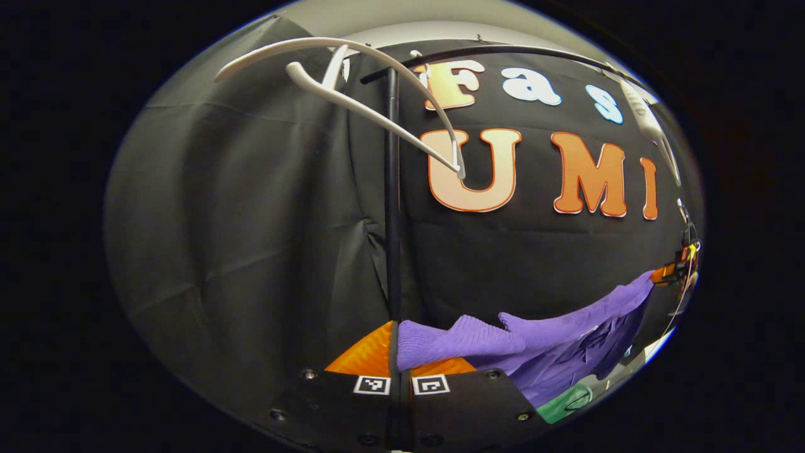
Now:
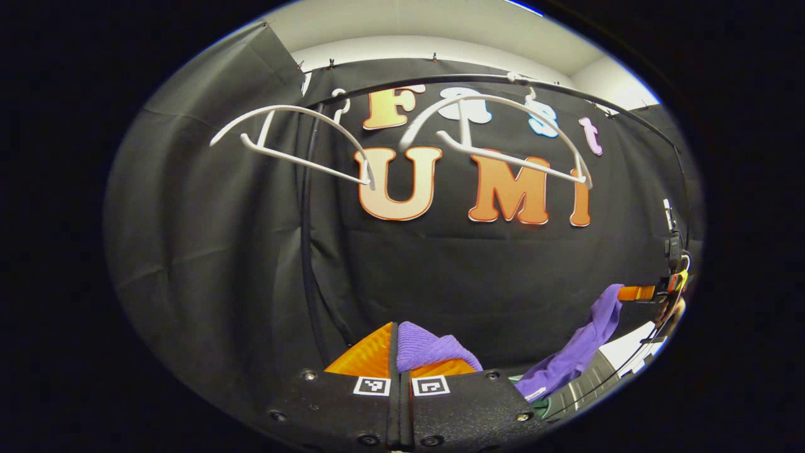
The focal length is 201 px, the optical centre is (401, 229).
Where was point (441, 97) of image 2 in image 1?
[504, 77]
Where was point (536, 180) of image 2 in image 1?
[615, 169]
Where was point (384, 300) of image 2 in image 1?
[451, 299]
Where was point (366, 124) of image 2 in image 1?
[428, 105]
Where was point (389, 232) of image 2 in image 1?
[465, 225]
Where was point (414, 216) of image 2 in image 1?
[495, 206]
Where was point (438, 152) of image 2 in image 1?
[516, 135]
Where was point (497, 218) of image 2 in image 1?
[582, 210]
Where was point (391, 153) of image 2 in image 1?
[463, 136]
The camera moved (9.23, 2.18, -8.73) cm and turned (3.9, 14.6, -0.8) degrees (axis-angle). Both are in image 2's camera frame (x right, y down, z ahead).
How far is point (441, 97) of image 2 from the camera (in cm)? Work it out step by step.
Same point in image 1: (504, 77)
Lens distortion: too large to triangulate
Depth ≈ 66.4 cm
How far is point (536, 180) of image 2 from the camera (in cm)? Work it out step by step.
Same point in image 1: (615, 169)
Lens distortion: too large to triangulate
Depth ≈ 63.0 cm
